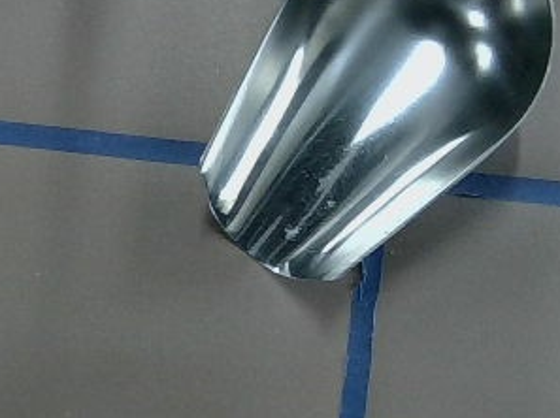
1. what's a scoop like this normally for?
It's for picking up and moving loose dry stuff like grains, powder or ice.
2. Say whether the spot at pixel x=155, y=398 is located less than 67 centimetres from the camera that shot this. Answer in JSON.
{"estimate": true}
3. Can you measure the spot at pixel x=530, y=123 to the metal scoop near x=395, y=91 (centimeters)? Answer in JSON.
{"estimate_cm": 6.1}
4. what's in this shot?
A shiny metal scoop seen from close up over a grey-brown surface marked with strips of blue tape.
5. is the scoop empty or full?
It looks empty apart from a few small pale specks or marks.
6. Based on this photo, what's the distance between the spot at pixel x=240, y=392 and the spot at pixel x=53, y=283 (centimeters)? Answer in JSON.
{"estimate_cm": 8.8}
